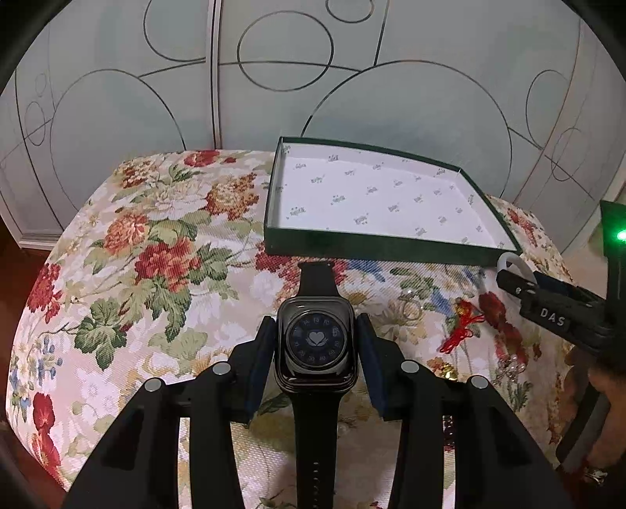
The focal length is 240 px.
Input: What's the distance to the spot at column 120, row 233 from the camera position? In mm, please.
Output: ~213 millimetres
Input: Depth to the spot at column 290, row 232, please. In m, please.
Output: ~0.197 metres
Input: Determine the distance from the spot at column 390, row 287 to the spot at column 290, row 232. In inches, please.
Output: ~4.1 inches
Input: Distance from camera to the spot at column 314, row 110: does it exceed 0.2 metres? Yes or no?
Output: yes
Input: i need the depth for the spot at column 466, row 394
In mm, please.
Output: ~60 millimetres
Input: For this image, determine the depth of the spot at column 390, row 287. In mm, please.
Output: ~216 millimetres
